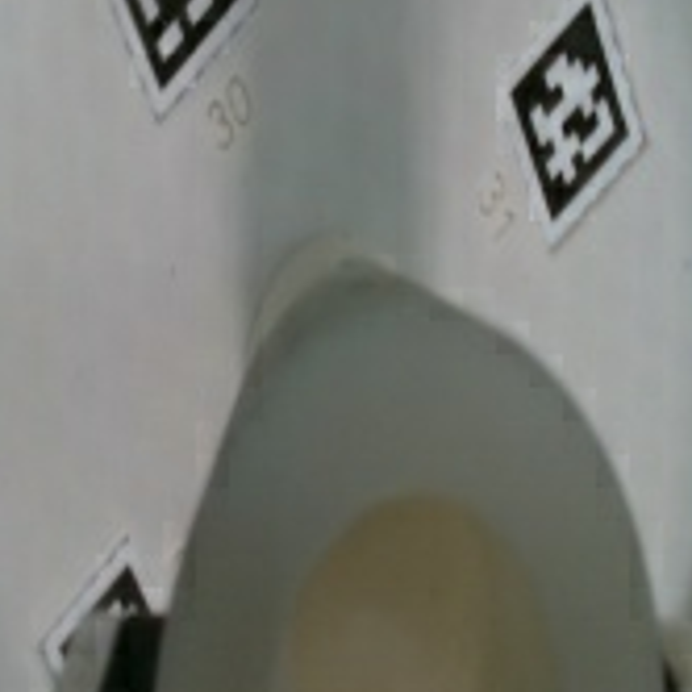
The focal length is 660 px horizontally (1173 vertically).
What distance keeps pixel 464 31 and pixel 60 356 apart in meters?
0.10

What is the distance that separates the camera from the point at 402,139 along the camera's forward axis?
0.14 metres

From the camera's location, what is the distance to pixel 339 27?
140 mm

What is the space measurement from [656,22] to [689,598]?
79 millimetres

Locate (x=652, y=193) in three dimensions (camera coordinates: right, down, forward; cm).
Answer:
(7.0, -2.0, 15.2)

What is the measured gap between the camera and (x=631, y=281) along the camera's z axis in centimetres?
15.4

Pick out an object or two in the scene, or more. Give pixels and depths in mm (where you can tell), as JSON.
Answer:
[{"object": "disc", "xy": [72, 314], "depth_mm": 142}, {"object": "leg", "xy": [406, 544]}]

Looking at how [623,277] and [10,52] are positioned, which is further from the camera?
[623,277]

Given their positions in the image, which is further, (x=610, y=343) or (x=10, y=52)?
(x=610, y=343)

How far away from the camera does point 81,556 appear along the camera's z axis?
5.91 inches

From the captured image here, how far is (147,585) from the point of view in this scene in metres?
0.15

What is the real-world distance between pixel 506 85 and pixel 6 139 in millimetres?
107

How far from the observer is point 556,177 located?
0.489 ft

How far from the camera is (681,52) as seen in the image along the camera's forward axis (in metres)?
0.15

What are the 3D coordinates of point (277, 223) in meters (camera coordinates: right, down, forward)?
(-0.015, -0.015, 0.144)

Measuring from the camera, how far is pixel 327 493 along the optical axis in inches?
2.80

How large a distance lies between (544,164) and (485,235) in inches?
0.62
